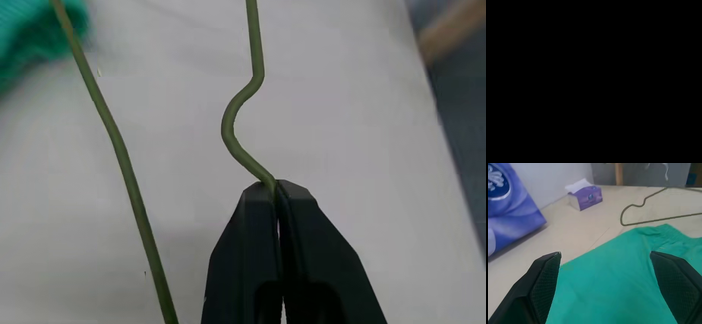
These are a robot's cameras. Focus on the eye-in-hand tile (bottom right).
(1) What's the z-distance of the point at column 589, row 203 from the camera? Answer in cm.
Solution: about 55.6 centimeters
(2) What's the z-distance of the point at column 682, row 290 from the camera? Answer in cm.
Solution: about 6.7 centimeters
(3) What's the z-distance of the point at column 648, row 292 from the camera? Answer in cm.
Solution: about 20.9 centimeters
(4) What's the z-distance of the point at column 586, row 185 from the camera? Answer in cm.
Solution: about 56.7 centimeters
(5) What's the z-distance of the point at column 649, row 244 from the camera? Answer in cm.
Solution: about 30.0 centimeters
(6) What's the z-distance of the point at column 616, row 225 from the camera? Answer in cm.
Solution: about 41.1 centimeters
